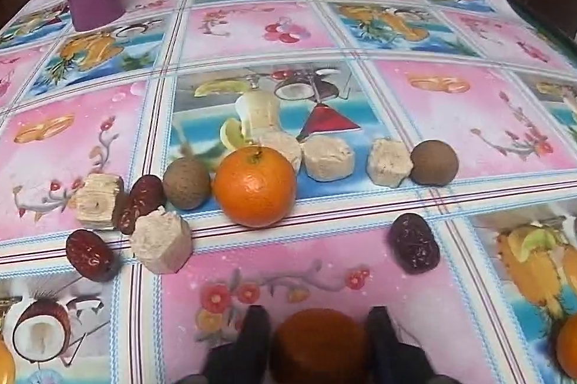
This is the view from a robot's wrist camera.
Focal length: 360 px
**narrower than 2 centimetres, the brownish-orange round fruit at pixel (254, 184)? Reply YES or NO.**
NO

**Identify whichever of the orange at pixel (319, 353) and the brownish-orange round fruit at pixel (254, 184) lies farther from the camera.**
The brownish-orange round fruit

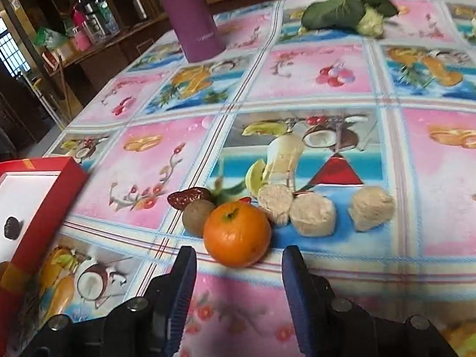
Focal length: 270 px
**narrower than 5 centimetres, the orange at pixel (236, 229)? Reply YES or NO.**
YES

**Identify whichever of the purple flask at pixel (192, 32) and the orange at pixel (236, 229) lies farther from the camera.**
The purple flask

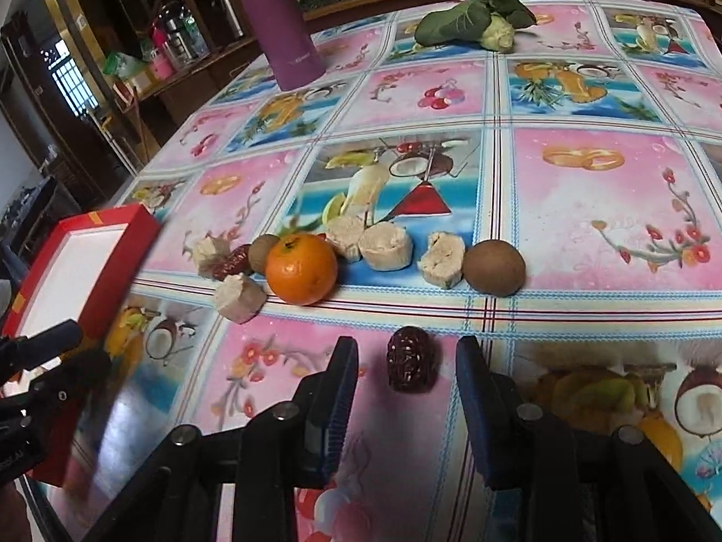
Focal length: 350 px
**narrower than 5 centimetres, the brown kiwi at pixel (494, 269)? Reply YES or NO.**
YES

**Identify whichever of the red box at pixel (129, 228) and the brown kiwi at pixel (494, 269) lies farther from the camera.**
The red box

